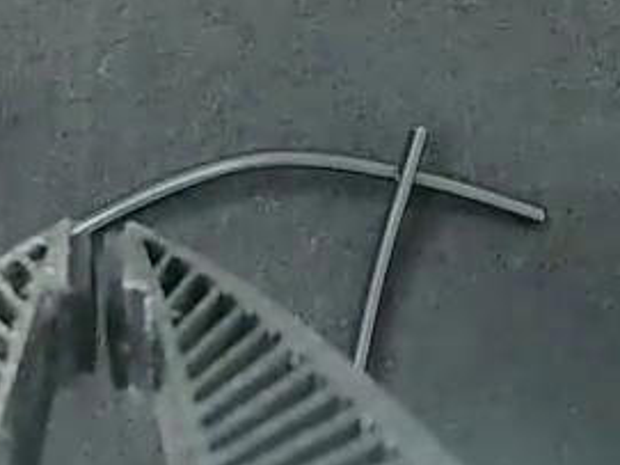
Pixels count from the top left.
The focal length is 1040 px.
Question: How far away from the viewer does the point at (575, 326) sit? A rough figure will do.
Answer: 23 centimeters.

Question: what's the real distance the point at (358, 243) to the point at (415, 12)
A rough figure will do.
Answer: 6 centimeters.

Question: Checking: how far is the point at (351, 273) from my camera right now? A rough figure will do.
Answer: 23 centimeters.

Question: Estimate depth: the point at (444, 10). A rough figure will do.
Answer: 24 centimeters.

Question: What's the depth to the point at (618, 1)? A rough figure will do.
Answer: 24 centimeters.

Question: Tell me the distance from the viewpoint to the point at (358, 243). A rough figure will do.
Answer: 23 centimeters.

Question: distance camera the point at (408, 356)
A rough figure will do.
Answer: 22 centimeters.

